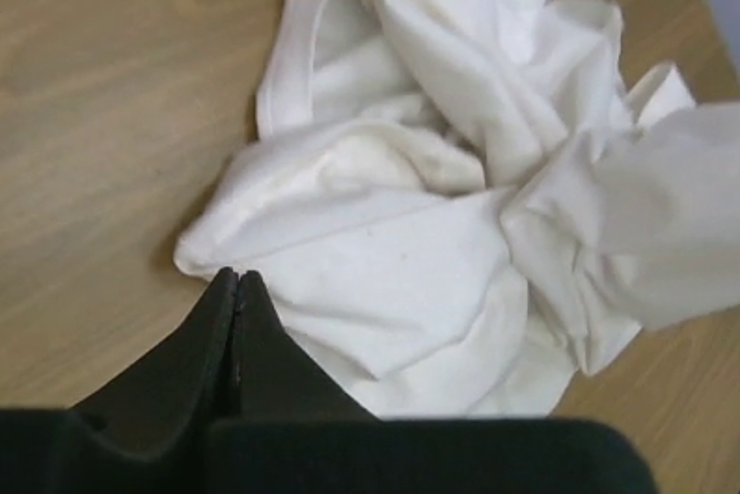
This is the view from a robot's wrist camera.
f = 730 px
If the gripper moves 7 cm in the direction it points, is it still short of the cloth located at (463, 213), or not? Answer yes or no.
yes
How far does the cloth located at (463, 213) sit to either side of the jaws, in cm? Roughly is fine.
For the cloth located at (463, 213): 10 cm to the right.
